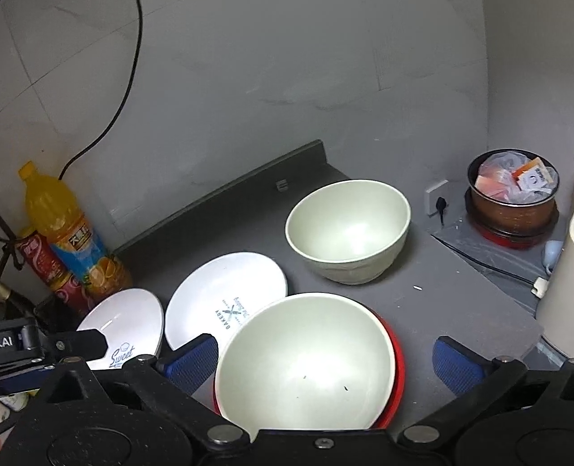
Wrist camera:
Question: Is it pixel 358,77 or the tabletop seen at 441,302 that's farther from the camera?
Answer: pixel 358,77

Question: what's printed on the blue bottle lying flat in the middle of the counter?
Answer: No such bottle there; the one at left is yellow-orange and upright.

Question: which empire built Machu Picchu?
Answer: The Inca Empire

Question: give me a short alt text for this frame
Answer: A gripper with blue pads reaches over bowls and white plates on a dark grey counter.

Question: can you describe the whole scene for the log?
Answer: A gripper's black jaws with blue pads frame a dark grey counter against light grey tiled walls. Pale bowls and white plates sit on it, with bottles along the left edge. At the right, a brown pot holds some plastic-wrapped items, and a black cable runs nearby.

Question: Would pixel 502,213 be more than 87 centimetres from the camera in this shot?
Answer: no

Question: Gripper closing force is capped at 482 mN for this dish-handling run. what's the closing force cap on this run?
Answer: The closing force is capped at 482 mN.

